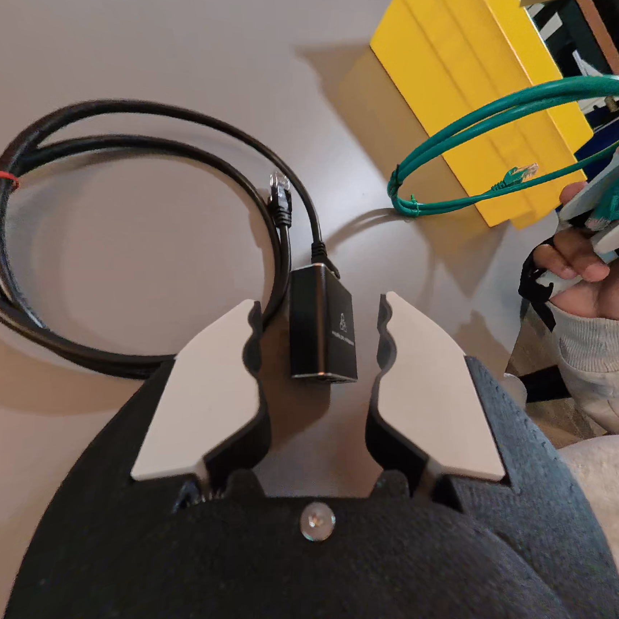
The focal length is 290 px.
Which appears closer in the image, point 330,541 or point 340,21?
point 330,541

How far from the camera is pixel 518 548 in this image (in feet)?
0.151

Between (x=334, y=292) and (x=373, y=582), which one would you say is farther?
(x=334, y=292)

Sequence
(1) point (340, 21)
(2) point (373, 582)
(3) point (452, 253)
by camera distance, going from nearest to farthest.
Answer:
1. (2) point (373, 582)
2. (3) point (452, 253)
3. (1) point (340, 21)

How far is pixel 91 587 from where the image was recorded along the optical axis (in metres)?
0.042

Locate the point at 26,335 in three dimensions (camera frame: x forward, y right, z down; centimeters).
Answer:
(10.8, -10.0, 1.0)

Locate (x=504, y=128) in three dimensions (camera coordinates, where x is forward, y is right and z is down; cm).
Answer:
(31.0, 20.9, -19.0)

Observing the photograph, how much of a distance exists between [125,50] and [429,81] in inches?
11.90

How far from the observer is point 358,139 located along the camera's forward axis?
0.285 m

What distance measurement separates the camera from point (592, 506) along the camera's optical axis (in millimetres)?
215

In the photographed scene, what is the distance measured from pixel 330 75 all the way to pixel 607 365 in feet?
1.318

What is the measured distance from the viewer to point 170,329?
148mm

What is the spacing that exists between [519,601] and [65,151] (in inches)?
8.17

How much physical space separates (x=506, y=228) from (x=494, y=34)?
221 mm

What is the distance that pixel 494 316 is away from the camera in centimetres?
31.8

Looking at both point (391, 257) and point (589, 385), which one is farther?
point (589, 385)

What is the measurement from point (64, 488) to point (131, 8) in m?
0.269

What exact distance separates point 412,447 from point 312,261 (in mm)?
133

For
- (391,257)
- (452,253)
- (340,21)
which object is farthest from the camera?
(340,21)

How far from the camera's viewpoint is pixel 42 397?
11.7cm

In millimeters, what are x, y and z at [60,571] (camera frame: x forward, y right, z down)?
(47, -40, 43)

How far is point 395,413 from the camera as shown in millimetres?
71

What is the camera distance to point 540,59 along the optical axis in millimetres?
399
